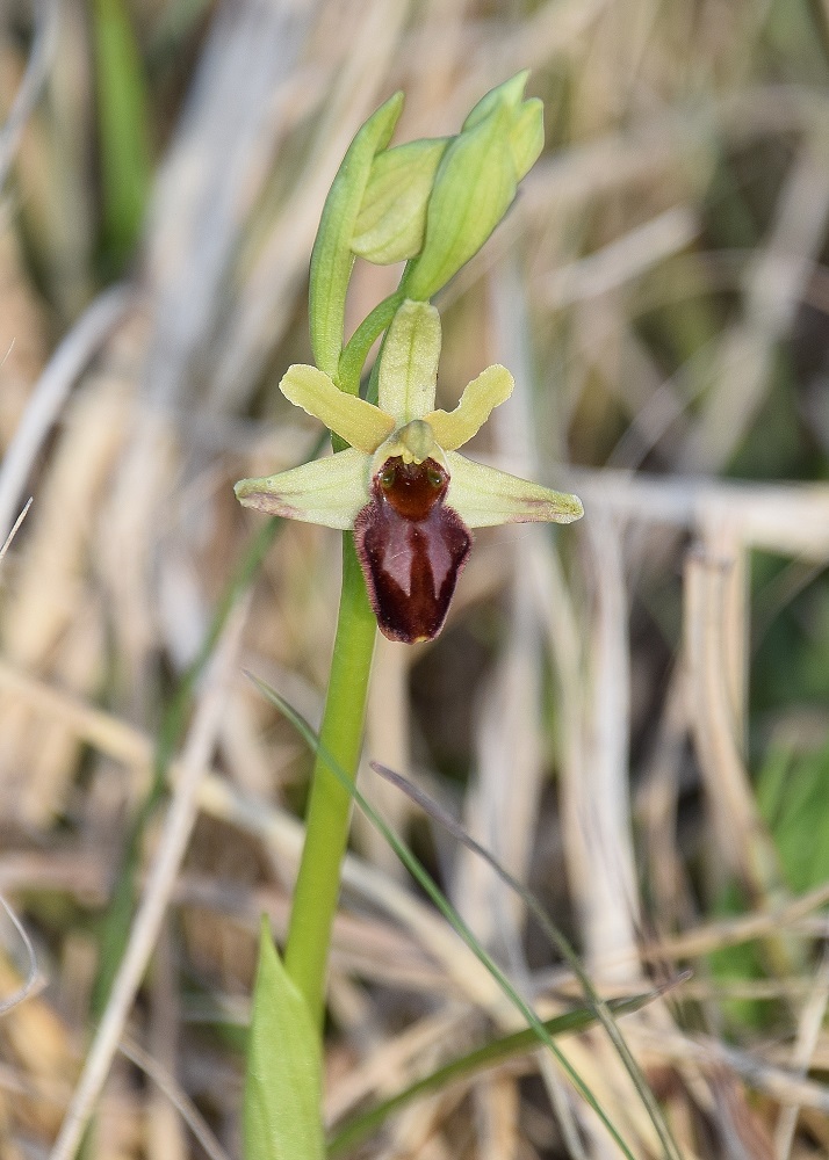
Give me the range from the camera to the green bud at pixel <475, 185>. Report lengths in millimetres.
117 mm
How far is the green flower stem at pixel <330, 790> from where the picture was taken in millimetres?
124 mm
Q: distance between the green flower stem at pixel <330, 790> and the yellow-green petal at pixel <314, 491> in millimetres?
19 mm
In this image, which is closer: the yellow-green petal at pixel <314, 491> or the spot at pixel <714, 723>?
the yellow-green petal at pixel <314, 491>
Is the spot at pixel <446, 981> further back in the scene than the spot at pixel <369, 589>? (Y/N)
Y
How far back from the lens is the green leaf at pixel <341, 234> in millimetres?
119 mm
